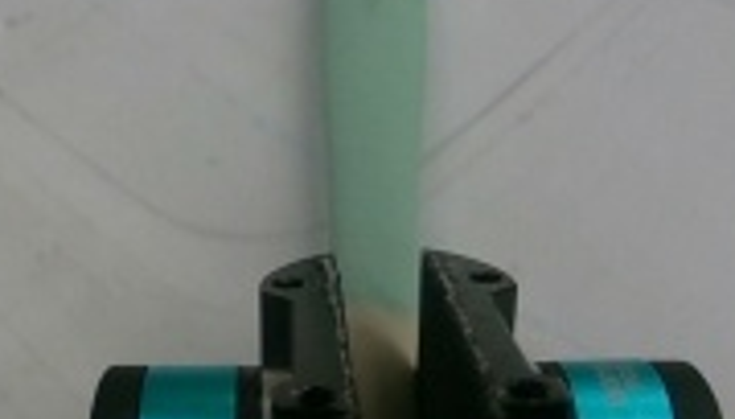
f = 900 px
Is it the mint-green handle @ [375, 55] or the point at [182, 256] that's closer to the camera?
Answer:
The point at [182, 256]
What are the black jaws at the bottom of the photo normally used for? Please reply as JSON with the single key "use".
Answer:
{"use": "gripping and holding objects"}
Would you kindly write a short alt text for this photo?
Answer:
A long, flat mint-green object lies between black gripper jaws above a pale, marked surface.
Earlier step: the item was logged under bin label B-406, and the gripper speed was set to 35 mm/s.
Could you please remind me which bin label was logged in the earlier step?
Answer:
The bin label logged in the earlier step was B-406.
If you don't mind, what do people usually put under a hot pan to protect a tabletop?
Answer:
A trivet or heatproof mat
What is the distance between the camera and the point at [367, 137]?
Answer:
13.5 centimetres
The point at [544, 125] nearer to the lens than the point at [408, 264]?
Answer:
No
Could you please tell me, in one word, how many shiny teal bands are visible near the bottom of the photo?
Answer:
Two
